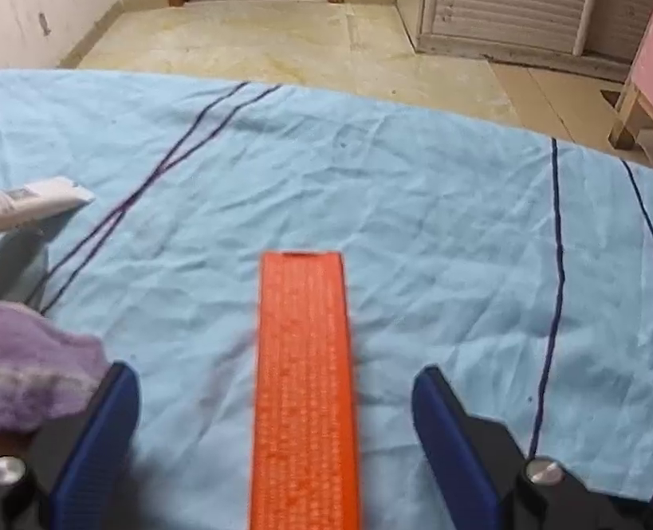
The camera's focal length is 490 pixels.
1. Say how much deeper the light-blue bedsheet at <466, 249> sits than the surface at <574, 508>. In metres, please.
0.106
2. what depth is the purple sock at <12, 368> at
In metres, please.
0.087
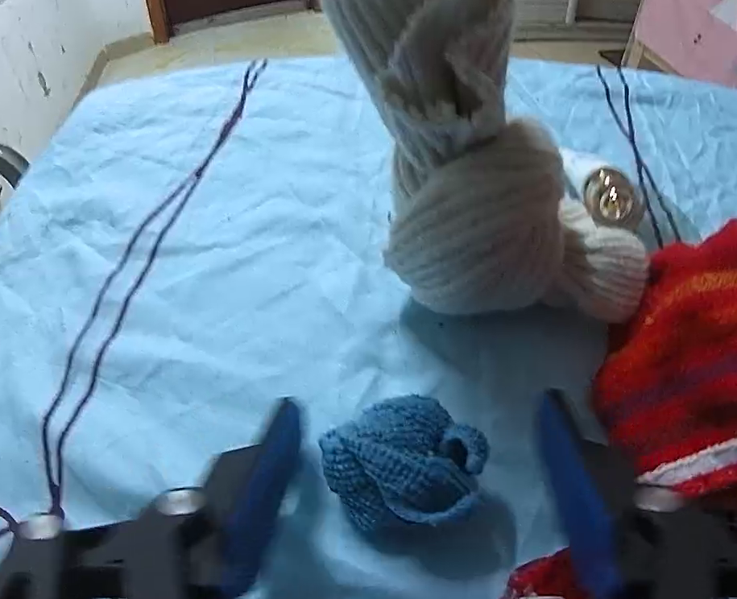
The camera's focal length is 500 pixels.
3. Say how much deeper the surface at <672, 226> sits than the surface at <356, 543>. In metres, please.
0.065
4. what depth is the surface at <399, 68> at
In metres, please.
0.104
